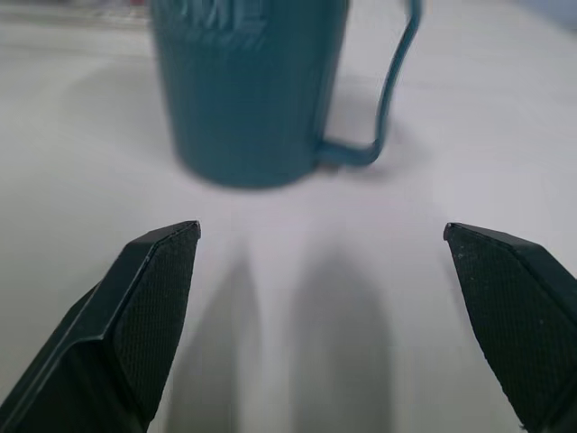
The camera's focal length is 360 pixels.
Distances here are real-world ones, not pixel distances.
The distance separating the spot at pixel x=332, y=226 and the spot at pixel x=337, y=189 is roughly 0.025 m.
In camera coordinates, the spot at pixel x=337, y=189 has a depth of 0.168 m.
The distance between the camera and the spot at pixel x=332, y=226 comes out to 0.151 m.
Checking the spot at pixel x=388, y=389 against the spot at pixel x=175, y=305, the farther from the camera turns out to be the spot at pixel x=388, y=389.
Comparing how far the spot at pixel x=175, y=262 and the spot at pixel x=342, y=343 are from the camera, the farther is the spot at pixel x=342, y=343.
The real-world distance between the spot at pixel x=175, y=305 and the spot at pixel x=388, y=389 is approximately 0.068 m.
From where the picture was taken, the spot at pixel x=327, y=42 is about 0.128 m away.
